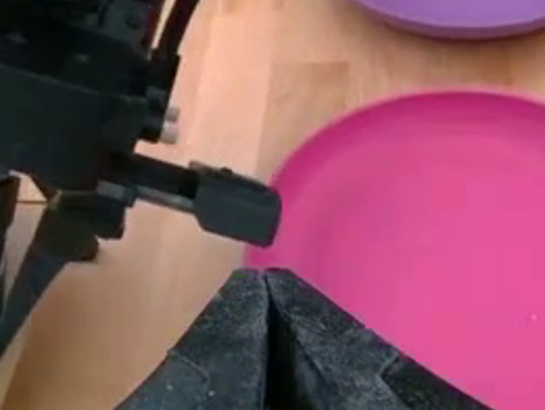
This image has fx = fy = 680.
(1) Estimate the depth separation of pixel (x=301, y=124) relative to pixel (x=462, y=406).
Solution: 33.4 centimeters
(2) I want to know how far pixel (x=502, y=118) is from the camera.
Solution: 36.2 centimeters
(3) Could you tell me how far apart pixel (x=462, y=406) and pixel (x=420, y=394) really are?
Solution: 0.4 centimeters
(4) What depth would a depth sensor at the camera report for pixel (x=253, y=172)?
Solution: 38.5 centimeters
